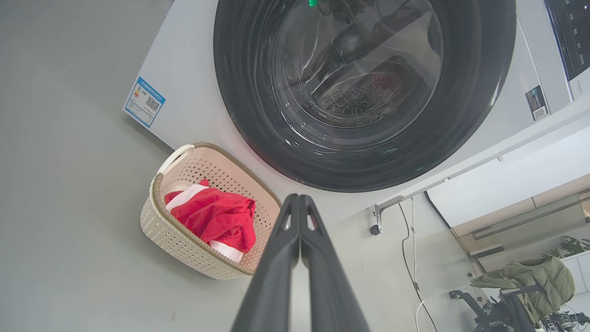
For point (279,97) and the door at (470,115), which is farther from the camera? Tell me briefly. Answer: Probably point (279,97).
From the camera's point of view, which is nearer: point (47,276) or point (70,203)? Tell me briefly. Answer: Closer: point (47,276)
How much distance separates the camera from point (353,261)? Tell me briefly. Answer: Maybe 93.0 cm.
From this vantage point, how far off is point (120,191)? Tell me briefly. Answer: 42.6 cm from the camera.
What's the depth to point (383,56)? Tell me briefly. Answer: Maybe 39.7 cm.
Straight-line distance, the door at (470,115) to point (120,191)? Answer in a sentence. Answer: It's about 62.4 cm.
What depth does the camera see point (363,143) at? Tell me briefly. Answer: Maybe 45.5 cm.
